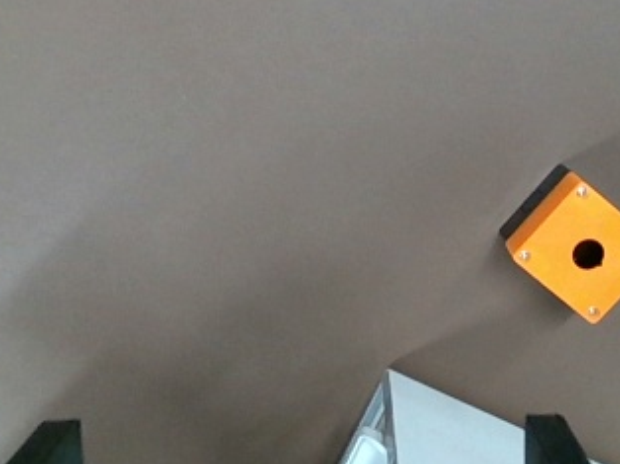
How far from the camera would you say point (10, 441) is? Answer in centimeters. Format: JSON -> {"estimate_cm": 66.8}
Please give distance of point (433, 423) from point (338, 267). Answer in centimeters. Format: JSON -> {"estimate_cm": 13.4}
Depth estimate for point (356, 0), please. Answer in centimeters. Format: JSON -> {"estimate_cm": 53.8}
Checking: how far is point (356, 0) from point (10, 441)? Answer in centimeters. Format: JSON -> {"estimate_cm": 45.9}
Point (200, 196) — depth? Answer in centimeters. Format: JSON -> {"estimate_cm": 59.1}
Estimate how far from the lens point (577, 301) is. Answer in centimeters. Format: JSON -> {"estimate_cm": 52.5}
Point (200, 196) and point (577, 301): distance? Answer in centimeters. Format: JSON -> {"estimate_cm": 28.6}
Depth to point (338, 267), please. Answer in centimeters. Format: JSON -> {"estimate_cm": 59.8}
